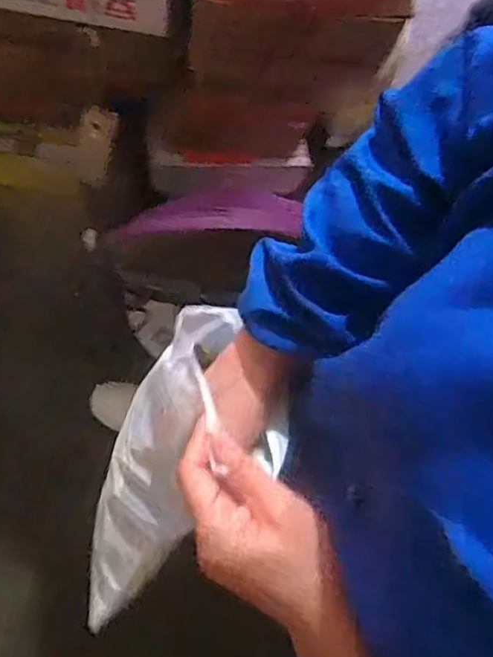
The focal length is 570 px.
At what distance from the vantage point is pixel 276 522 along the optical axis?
38.5 centimetres

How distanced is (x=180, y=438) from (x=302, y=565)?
0.349ft

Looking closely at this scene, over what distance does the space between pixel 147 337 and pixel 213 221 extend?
514mm

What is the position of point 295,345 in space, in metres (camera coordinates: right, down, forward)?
(0.028, 0.003, 0.423)

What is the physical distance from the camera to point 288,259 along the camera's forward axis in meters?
0.407

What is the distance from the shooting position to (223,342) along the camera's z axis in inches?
21.00

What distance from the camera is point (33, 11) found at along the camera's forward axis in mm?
674

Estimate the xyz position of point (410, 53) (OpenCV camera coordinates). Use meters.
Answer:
(0.435, -0.732, 1.466)

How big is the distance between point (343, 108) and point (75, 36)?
775 millimetres

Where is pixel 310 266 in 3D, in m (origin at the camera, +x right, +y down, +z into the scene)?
(0.039, -0.048, 0.403)

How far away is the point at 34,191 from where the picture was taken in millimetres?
1079

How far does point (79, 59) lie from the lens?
2.553 feet

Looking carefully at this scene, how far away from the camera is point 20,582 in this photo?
4.257 ft

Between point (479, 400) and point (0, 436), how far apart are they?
1179 millimetres

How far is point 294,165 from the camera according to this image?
3.536ft

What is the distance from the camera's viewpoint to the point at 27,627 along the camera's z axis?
4.324 feet
